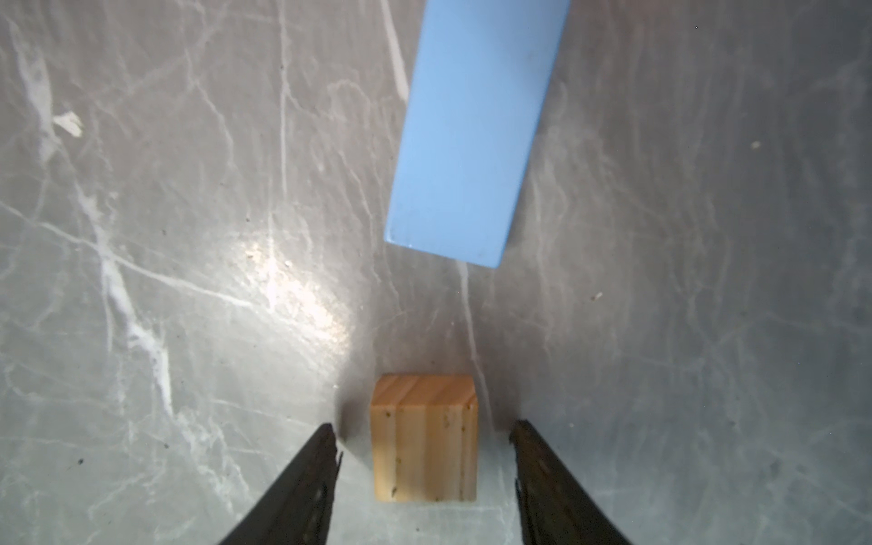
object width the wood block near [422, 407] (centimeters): 2.9
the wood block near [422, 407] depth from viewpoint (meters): 0.083
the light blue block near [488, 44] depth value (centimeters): 6.3
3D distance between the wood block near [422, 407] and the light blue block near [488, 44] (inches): 3.3
